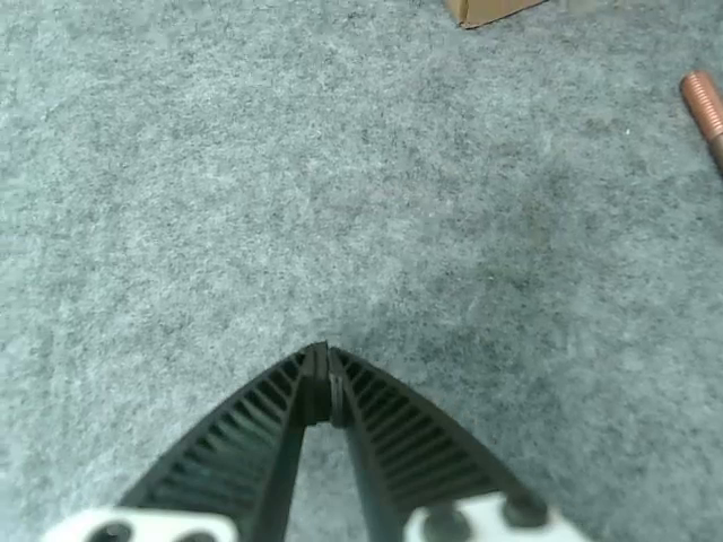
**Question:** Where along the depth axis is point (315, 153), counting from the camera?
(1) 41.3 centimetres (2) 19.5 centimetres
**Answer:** 2

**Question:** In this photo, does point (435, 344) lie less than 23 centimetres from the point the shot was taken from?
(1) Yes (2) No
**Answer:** 1

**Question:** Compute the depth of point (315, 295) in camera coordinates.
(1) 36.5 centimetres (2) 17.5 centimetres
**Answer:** 2

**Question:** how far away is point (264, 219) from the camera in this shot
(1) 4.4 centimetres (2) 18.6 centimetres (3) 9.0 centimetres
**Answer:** 2

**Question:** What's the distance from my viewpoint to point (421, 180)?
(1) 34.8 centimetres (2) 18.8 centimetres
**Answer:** 2

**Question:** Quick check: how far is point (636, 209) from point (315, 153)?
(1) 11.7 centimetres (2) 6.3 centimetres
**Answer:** 1

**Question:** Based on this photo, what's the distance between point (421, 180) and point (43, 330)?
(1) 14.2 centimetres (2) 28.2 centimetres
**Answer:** 1

